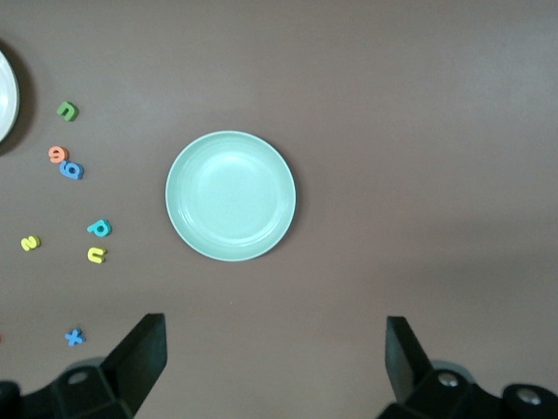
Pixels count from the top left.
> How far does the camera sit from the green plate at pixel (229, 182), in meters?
~0.583 m
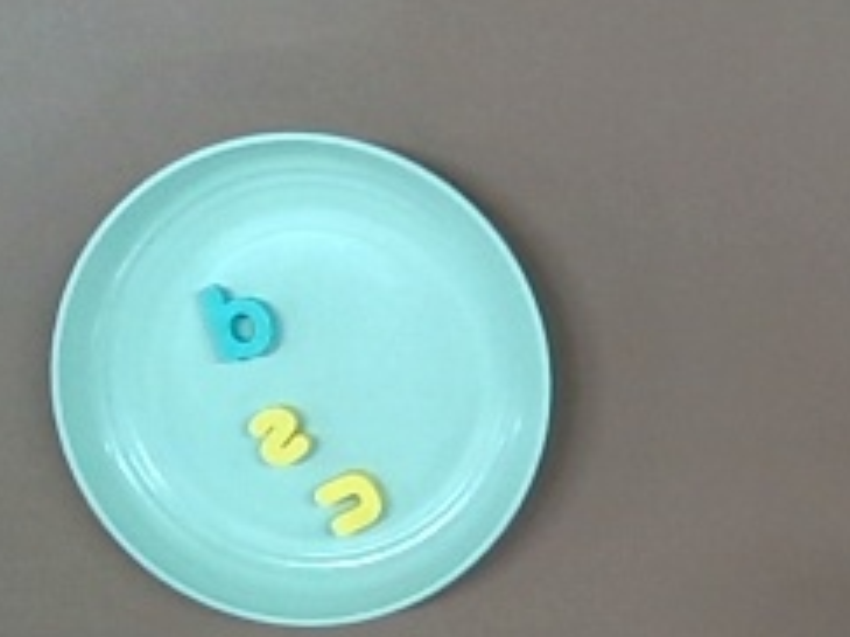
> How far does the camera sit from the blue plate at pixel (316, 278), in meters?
~0.549 m
